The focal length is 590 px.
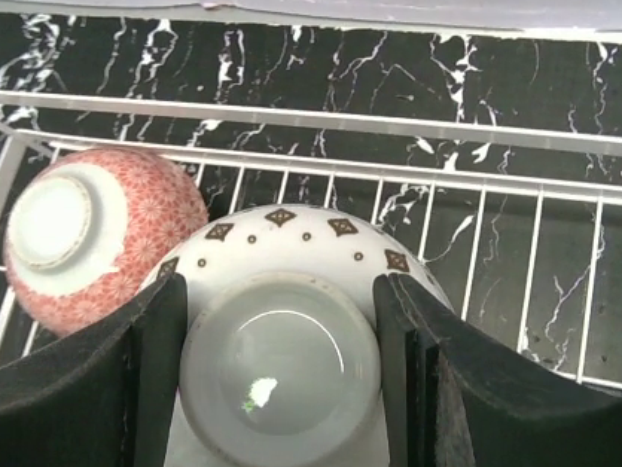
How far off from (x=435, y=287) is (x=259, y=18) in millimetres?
308

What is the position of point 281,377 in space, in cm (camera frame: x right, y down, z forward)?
(-0.7, 3.3, 13.7)

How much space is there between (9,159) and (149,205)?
136mm

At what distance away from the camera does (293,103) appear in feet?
1.252

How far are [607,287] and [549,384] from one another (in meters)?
0.259

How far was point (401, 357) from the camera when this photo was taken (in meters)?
0.115

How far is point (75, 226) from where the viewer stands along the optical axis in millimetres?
278

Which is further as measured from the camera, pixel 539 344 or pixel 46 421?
pixel 539 344

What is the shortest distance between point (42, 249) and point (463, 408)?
0.250m

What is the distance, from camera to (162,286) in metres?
0.129

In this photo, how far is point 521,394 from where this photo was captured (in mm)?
71

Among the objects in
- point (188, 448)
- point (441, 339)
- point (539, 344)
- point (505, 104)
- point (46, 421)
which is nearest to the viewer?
point (46, 421)

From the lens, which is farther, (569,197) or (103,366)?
(569,197)

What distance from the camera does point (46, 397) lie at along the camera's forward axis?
0.070 m

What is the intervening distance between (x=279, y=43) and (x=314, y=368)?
307mm

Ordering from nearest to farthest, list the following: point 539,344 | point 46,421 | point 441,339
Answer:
point 46,421, point 441,339, point 539,344

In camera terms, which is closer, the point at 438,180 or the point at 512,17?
the point at 438,180

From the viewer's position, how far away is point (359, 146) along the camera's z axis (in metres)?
0.362

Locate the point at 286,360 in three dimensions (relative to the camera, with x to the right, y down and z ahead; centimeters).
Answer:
(-0.6, 3.0, 13.8)

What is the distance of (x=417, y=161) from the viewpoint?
0.349 m

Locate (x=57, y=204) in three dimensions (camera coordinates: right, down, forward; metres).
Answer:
(-0.122, -0.014, 0.283)

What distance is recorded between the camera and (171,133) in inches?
15.80

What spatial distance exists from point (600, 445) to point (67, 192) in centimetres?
27.9
